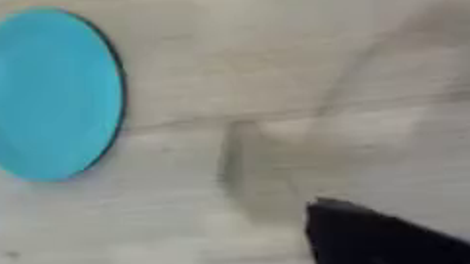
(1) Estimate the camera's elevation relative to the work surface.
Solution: ~17.9 inches
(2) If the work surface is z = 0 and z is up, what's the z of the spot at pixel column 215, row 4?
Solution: ~0.0 inches
